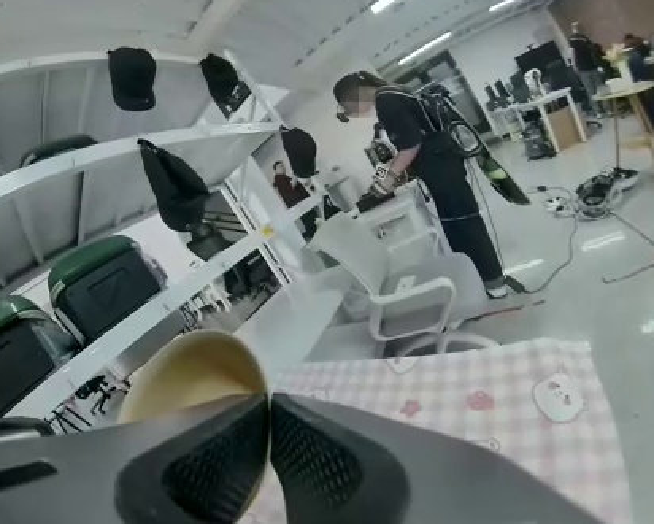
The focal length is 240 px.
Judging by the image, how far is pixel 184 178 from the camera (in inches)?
20.45

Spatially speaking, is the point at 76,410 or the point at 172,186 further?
the point at 76,410

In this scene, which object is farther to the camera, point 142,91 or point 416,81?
point 416,81

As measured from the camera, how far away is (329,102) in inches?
168.79

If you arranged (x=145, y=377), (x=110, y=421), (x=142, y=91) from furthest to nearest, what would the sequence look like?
(x=110, y=421) → (x=142, y=91) → (x=145, y=377)

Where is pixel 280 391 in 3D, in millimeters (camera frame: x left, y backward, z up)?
(113, -566, -340)

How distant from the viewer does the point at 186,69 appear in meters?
0.792

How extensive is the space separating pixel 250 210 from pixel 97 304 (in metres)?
1.222

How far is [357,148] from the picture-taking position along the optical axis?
4542 mm

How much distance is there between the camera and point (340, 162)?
15.531ft

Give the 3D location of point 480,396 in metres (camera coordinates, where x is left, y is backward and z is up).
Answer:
(-0.249, -0.326, -0.202)

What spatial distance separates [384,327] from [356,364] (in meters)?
0.519

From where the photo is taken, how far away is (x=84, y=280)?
0.410 meters

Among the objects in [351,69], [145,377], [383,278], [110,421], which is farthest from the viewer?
[351,69]

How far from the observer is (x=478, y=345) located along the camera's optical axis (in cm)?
103.8

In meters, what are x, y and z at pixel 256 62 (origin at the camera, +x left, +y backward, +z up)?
(0.768, -2.489, 2.568)

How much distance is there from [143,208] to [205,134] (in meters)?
0.554

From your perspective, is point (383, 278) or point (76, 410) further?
point (76, 410)

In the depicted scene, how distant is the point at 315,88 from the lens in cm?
416.3

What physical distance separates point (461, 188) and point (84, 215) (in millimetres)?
1664

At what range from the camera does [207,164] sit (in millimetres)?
1004

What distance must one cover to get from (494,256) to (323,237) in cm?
97.5

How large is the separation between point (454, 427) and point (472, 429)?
2.6 cm
